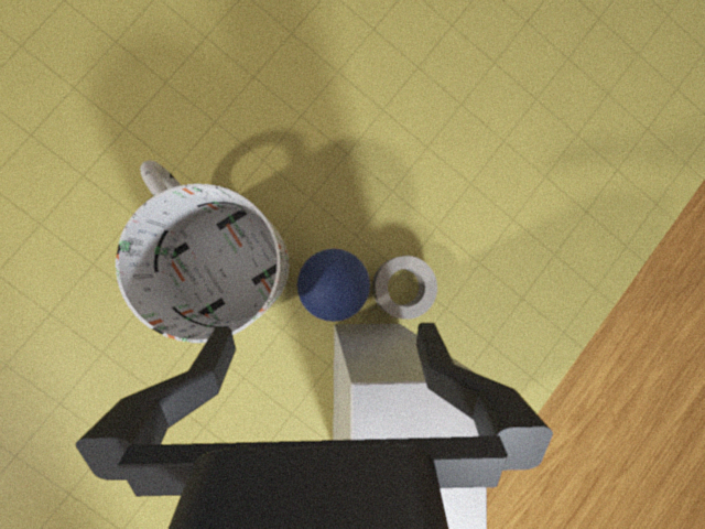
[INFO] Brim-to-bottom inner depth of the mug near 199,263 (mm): 73
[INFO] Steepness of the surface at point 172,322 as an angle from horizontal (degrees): 90
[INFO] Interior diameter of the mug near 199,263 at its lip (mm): 94
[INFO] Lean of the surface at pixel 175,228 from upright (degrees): 2
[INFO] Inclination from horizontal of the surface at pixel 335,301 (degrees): 23
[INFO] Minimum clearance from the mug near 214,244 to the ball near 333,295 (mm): 9
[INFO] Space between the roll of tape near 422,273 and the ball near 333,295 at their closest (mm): 8
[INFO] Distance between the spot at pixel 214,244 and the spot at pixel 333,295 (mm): 115
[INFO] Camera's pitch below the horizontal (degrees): 84
